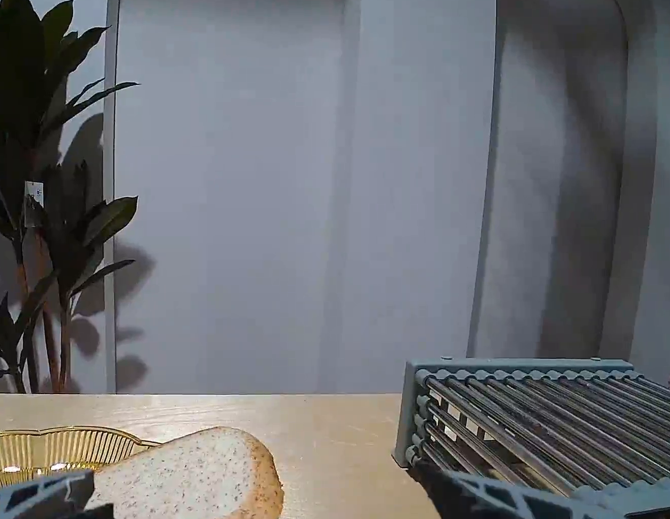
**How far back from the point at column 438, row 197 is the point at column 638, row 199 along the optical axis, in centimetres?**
Around 31 cm deeper.

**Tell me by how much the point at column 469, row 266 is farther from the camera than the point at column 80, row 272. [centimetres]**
The point at column 469, row 266 is farther by 41 cm.

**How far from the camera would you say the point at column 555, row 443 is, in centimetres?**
I'd estimate 27 cm.

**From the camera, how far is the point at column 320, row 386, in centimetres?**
Somewhere near 189 cm.

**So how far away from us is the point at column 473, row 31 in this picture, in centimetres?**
Looks like 176 cm.

